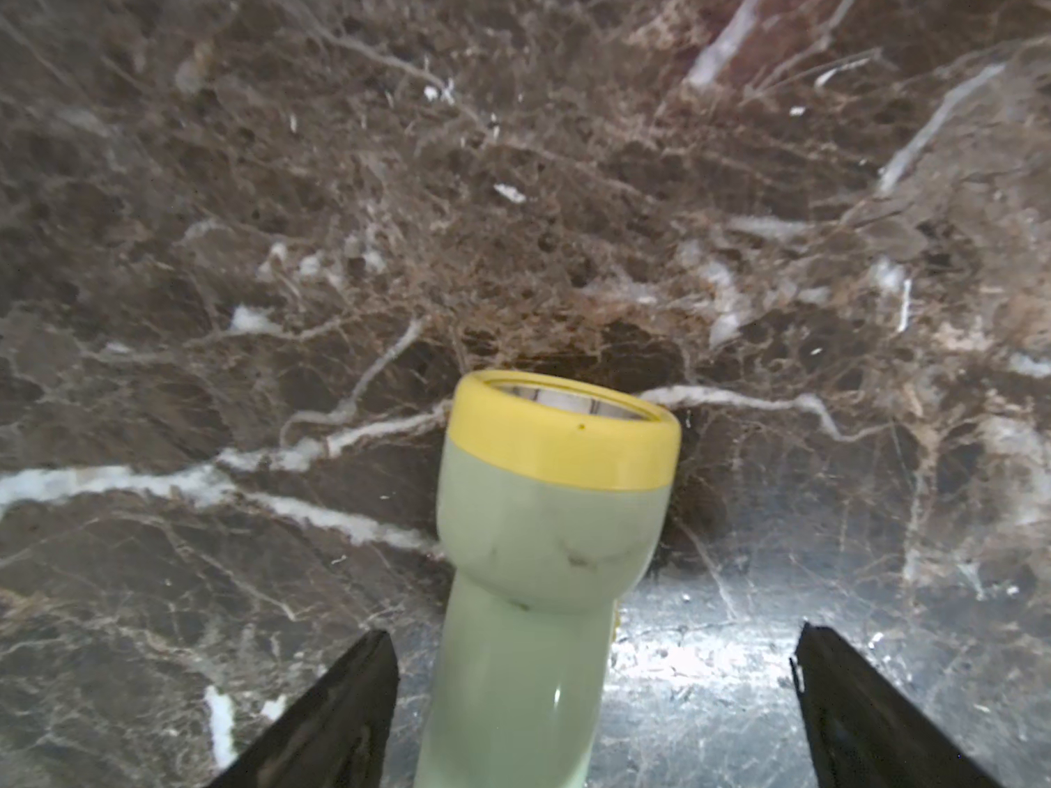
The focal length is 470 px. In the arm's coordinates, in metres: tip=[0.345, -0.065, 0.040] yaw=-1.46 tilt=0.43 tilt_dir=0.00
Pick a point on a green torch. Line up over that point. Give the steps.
Green torch: at (541, 552)
Spot straight below the gripper: (596, 655)
Offset right in the picture ≈ -0.009 m
Offset up in the picture ≈ 0.025 m
Picture right, in the arm's axes = (cos(yaw), sin(yaw)) = (cos(-1.46), sin(-1.46)) = (0.111, -0.994)
Picture up, in the arm's axes = (-sin(yaw), cos(yaw)) = (0.994, 0.111)
Move = offset right × picture right + offset up × picture up = -0.009 × (0.111, -0.994) + 0.025 × (0.994, 0.111) = (0.024, 0.012) m
New position = tip + move = (0.345, -0.065) + (0.024, 0.012) = (0.369, -0.053) m
Distance to move = √(0.024² + 0.012²) = 0.027 m
Lined up before moving (within 0.02 m)? 0.027 ≥ 0.02, so no
